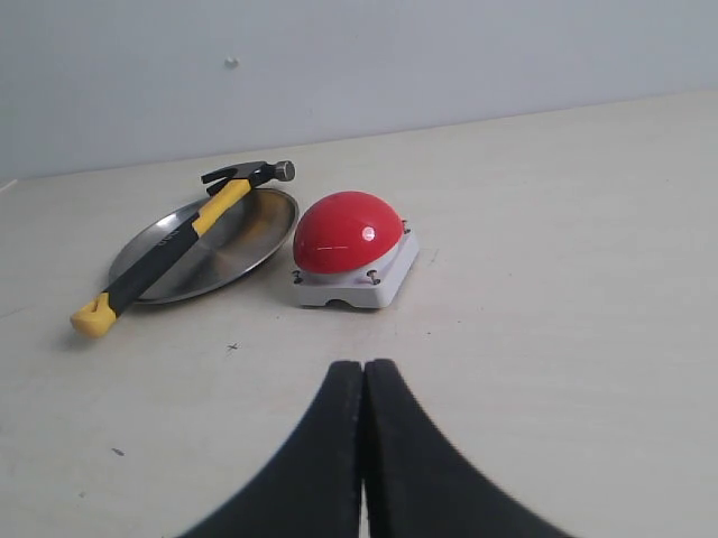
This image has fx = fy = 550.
[request] Locate a hammer with one point. Write 'null' for anything that's not in the picture.
[reply] <169, 252>
[request] Please report the distance between the lens and the red button. No need to be exact. Tell me briefly. Write 'null' for anything that's not in the picture.
[reply] Around 42 centimeters.
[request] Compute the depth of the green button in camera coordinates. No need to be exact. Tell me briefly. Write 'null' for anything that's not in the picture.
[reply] null
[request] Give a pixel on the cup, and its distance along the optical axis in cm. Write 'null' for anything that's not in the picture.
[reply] null
